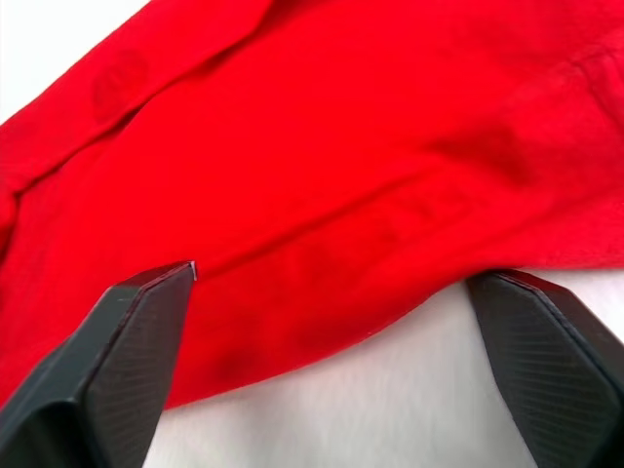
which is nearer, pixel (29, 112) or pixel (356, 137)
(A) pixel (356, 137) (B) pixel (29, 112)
A

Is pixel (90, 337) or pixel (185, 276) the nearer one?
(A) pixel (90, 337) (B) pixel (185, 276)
A

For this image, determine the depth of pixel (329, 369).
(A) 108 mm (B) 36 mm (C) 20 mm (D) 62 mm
A

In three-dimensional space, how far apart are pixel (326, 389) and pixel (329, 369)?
6 mm.

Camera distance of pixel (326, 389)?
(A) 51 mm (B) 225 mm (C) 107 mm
C

